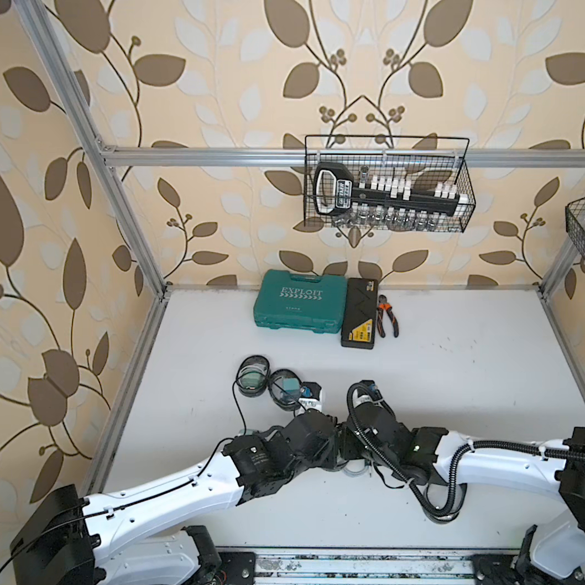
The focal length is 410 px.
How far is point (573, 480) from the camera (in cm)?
44.4
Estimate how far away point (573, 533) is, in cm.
51.9
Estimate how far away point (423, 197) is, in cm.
84.3
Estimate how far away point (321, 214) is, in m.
0.92
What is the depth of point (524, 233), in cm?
111.3
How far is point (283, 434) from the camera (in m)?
0.61
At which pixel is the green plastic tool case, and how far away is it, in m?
(287, 302), 1.142 m
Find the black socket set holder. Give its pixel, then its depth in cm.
(336, 191), 86.0 cm
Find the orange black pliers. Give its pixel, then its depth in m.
(383, 306), 1.169 m
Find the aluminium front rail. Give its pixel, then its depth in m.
(277, 570), 0.766 m
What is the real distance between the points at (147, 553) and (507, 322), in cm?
101.0
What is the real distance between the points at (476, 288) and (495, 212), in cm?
25.7
